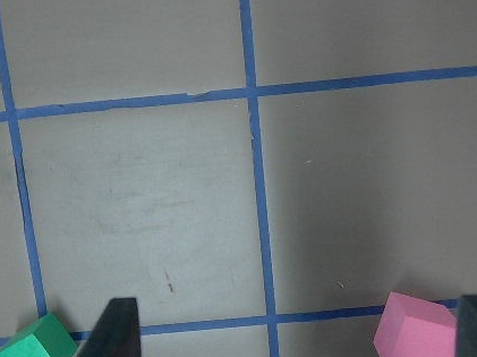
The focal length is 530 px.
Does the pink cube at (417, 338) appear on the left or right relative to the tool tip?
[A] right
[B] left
A
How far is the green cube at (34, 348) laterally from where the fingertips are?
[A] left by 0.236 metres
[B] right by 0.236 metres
A
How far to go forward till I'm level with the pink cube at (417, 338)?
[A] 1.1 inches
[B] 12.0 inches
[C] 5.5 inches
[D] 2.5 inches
B
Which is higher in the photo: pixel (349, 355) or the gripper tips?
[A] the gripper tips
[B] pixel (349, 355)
A
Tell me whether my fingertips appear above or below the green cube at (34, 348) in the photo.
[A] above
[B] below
A
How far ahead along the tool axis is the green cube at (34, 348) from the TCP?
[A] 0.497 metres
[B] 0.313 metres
B
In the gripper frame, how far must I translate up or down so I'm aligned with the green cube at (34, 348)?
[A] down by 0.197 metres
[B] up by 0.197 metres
A
